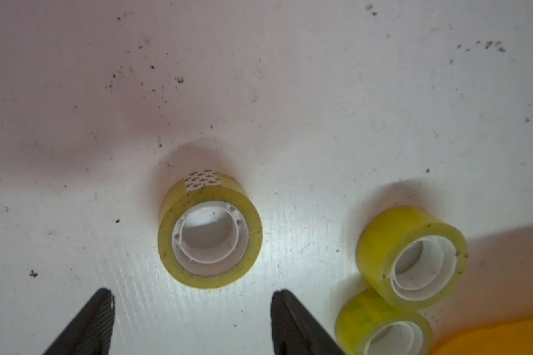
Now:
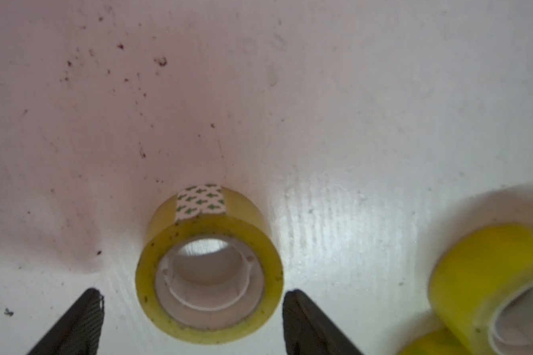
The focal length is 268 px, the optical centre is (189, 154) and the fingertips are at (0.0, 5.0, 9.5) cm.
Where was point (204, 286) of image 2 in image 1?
[204, 249]
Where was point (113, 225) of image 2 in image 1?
[131, 199]
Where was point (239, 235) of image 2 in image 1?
[231, 201]
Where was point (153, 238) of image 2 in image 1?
[171, 206]
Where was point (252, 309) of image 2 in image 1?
[241, 257]
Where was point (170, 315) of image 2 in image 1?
[182, 267]
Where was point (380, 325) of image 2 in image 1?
[325, 284]
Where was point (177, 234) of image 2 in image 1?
[188, 202]
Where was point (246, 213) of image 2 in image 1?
[235, 186]
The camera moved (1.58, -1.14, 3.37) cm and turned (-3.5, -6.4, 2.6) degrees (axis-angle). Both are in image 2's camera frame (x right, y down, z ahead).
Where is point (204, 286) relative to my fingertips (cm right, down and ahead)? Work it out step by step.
Match in image 1: (204, 249)
Lens distortion: small
Without the rotation = (204, 249) rotated by (3.5, 6.4, -2.6) degrees = (238, 231)
Parallax in y = 231 - 286 = -55 px
Pixels from centre = 231 - 154 = 77 px
Depth = (focal length * move down - pixels from centre * move ahead) / parallax = (268 * (-1.14) - 77 * 3.37) / (-55) = (-305.52 - 259.49) / (-55) = -565.01 / (-55) = 10.3 cm
Right of the camera ≈ 0.6 cm
Down from the camera ≈ 4.8 cm
From the fingertips = (right, down, depth) - fingertips = (0.6, 4.8, 10.3) - (0.0, 5.0, 9.5) = (0.6, -0.2, 0.8) cm
Between the fingers? maybe
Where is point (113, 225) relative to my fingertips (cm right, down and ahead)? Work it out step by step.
Match in image 1: (131, 199)
Lens distortion: small
Without the rotation = (131, 199) rotated by (3.5, 6.4, -2.6) degrees = (164, 184)
Parallax in x = 164 - 113 = 51 px
Pixels from centre = 164 - 189 = -25 px
Depth = (focal length * move right - pixels from centre * move ahead) / parallax = (268 * 1.58 - (-25) * 3.37) / 51 = (423.44 - (-84.25)) / 51 = 507.69 / 51 = 10.0 cm
Right of the camera = (x - centre x) * depth / focal length = (113 - 189) * 10.0 / 268 = -2.8 cm
Down from the camera = (y - centre y) * depth / focal length = (225 - 154) * 10.0 / 268 = 2.6 cm
From the fingertips = (right, down, depth) - fingertips = (-2.8, 2.6, 10.0) - (0.0, 5.0, 9.5) = (-2.8, -2.4, 0.5) cm
Between the fingers? no
